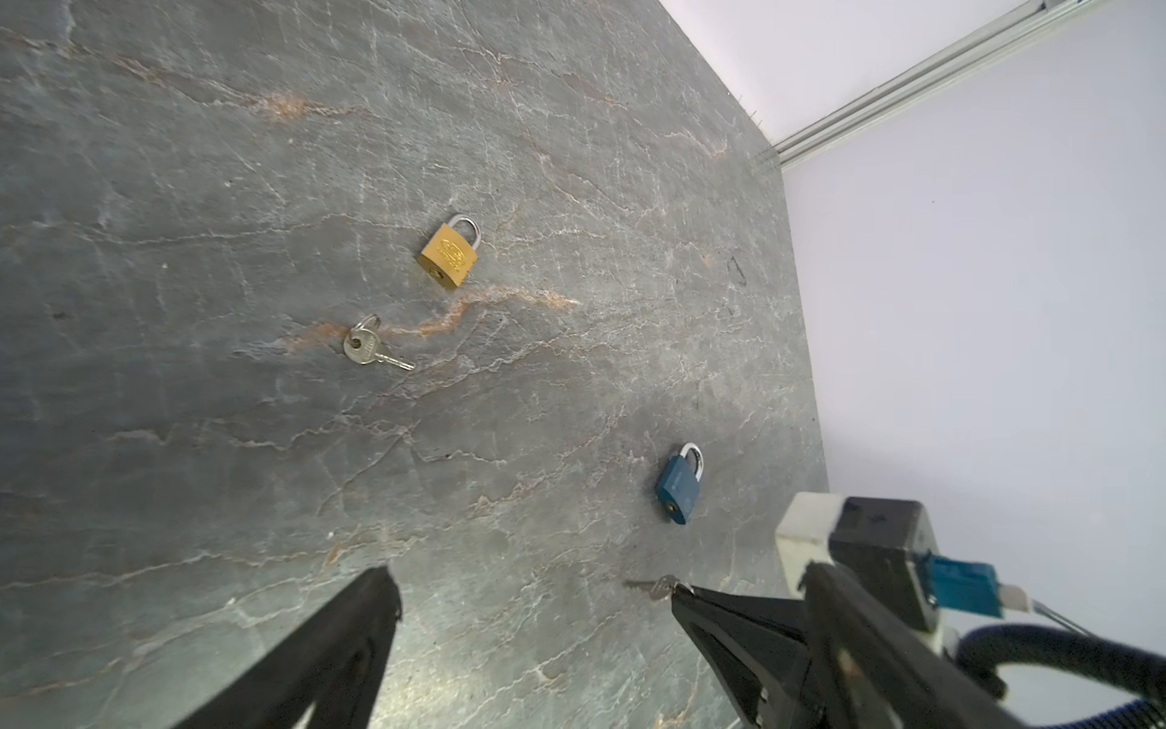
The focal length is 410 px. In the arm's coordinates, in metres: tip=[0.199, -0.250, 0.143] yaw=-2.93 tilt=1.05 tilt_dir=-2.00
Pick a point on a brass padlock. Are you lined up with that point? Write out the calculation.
Brass padlock: pixel (447, 256)
Spot straight below the gripper: (371, 550)
Offset right in the image ≈ 0.014 m
Offset up in the image ≈ 0.135 m
Image right, in the arm's axes = (cos(yaw), sin(yaw)) = (cos(-2.93), sin(-2.93)) = (-0.978, -0.210)
Image up, in the arm's axes = (-sin(yaw), cos(yaw)) = (0.210, -0.978)
Move = offset right * image right + offset up * image up = 0.014 * (-0.978, -0.210) + 0.135 * (0.210, -0.978) = (0.015, -0.135) m
Target = tip + move = (0.199, -0.250) + (0.015, -0.135) = (0.214, -0.385) m
Distance to move = sqrt(0.015^2 + (-0.135)^2) = 0.136 m
Lined up (within 0.02 m)? 0.136 >= 0.02, so no
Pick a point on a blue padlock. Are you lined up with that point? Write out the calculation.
Blue padlock: pixel (678, 489)
Spot straight below the gripper: (371, 550)
Offset right in the image ≈ 0.214 m
Offset up in the image ≈ 0.026 m
Image right, in the arm's axes = (cos(yaw), sin(yaw)) = (cos(-2.93), sin(-2.93)) = (-0.978, -0.210)
Image up, in the arm's axes = (-sin(yaw), cos(yaw)) = (0.210, -0.978)
Move = offset right * image right + offset up * image up = 0.214 * (-0.978, -0.210) + 0.026 * (0.210, -0.978) = (-0.204, -0.070) m
Target = tip + move = (0.199, -0.250) + (-0.204, -0.070) = (-0.005, -0.320) m
Distance to move = sqrt((-0.204)^2 + (-0.070)^2) = 0.216 m
Lined up (within 0.02 m)? 0.216 >= 0.02, so no
